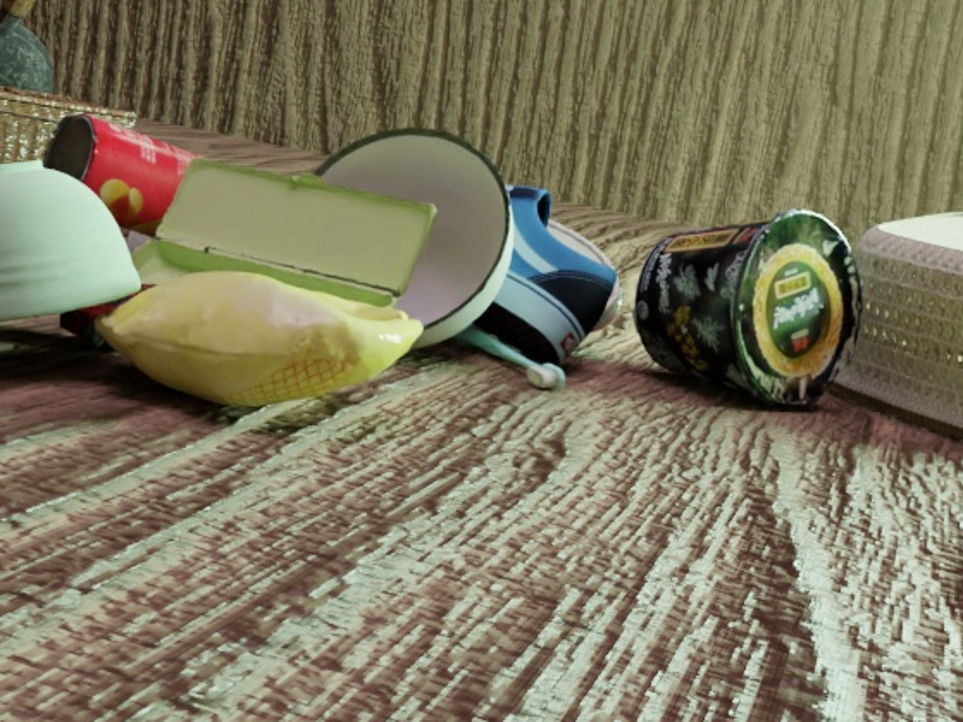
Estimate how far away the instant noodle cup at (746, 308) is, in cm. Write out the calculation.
Opposite edges: (633, 311), (859, 311)
True size ≈ 16.0 cm
Apparent size = 859 - 633 = 226 px
Focal length ≈ 1580 px
Distance = focal length · true size / apparent size = 1580 · 16.0 / 226 = 111.9 cm
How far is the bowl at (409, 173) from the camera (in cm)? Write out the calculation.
Opposite edges: (357, 140), (468, 328)
True size ≈ 14.4 cm
Apparent size = √((468 - 357)² + (328 - 140)²) = 218 px
Distance = focal length · true size / apparent size = 1580 · 14.4 / 218 = 104.4 cm
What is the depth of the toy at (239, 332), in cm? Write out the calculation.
Opposite edges: (115, 307), (382, 372)
True size ≈ 14.1 cm
Apparent size = √((382 - 115)² + (372 - 307)²) = 275 px
Distance = focal length · true size / apparent size = 1580 · 14.1 / 275 = 81.0 cm
